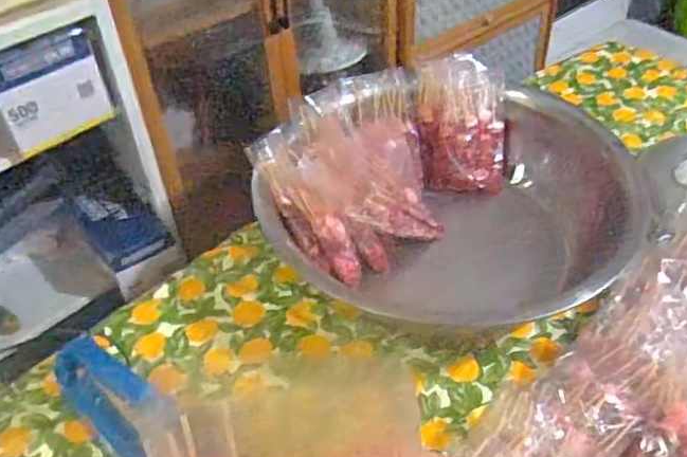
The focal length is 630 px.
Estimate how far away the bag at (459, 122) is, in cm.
117.4
